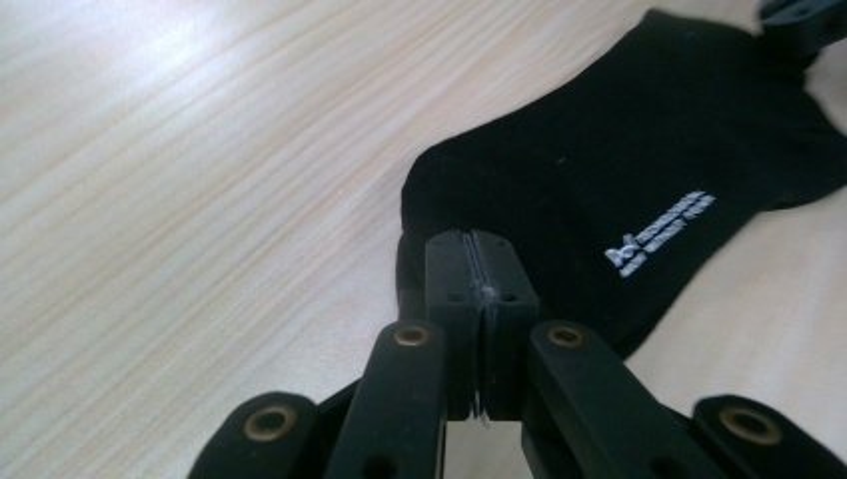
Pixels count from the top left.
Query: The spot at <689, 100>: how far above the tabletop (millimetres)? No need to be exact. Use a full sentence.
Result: Relative to the tabletop, the height of the spot at <689, 100> is 0 millimeters.
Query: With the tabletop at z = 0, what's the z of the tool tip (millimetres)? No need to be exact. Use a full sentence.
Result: The tool tip's height over the tabletop is 29 millimeters.
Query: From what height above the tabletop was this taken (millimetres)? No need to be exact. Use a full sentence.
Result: The lens's height over the tabletop is 134 millimeters.
